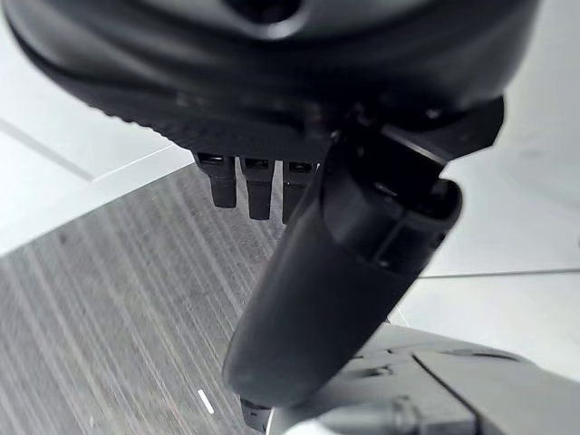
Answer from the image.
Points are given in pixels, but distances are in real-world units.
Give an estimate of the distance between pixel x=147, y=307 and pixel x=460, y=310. about 57.4 centimetres
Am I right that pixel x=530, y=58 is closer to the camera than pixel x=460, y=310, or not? yes
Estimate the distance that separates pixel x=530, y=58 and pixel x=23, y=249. about 84.6 centimetres
